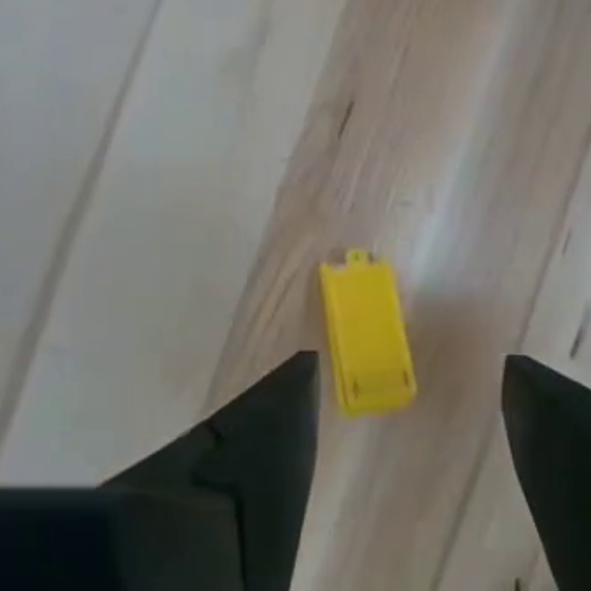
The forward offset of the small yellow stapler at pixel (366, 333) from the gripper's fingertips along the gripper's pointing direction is 25mm.
